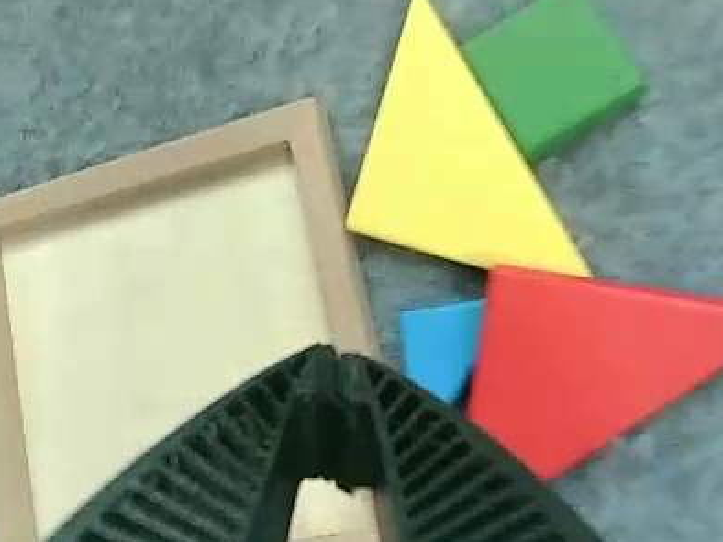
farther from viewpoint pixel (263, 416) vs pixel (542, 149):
pixel (542, 149)
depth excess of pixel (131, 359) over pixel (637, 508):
5 centimeters
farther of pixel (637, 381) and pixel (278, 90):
pixel (278, 90)
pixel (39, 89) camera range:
26 centimeters
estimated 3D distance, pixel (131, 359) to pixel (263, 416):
14 centimeters
